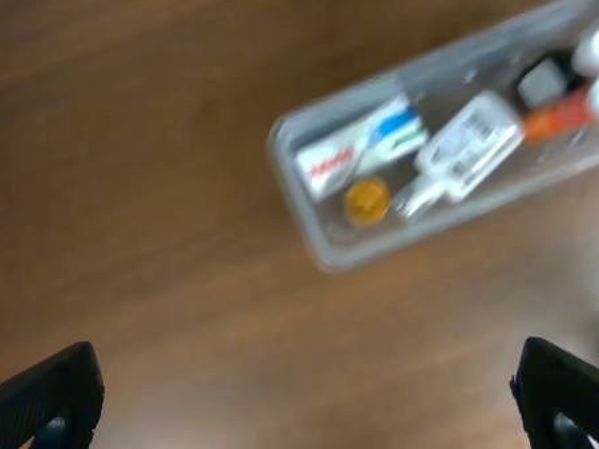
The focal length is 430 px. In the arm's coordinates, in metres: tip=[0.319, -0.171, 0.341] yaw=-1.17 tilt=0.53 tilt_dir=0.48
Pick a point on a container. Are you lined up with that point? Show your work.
Container: at (326, 253)
Spot straight below the gripper: (327, 269)
Error right in the picture ≈ -0.002 m
Error up in the picture ≈ 0.017 m
Picture right, in the arm's axes = (cos(yaw), sin(yaw)) = (cos(-1.17), sin(-1.17)) = (0.390, -0.921)
Picture up, in the arm's axes = (-sin(yaw), cos(yaw)) = (0.921, 0.390)
Move = error right * picture right + error up * picture up = -0.002 * (0.390, -0.921) + 0.017 * (0.921, 0.390) = (0.015, 0.008) m
New position = tip + move = (0.319, -0.171) + (0.015, 0.008) = (0.334, -0.163) m
Length of the move = sqrt(0.015^2 + 0.008^2) = 0.017 m
Lined up (within 0.02 m)? 0.017 < 0.02, so yes
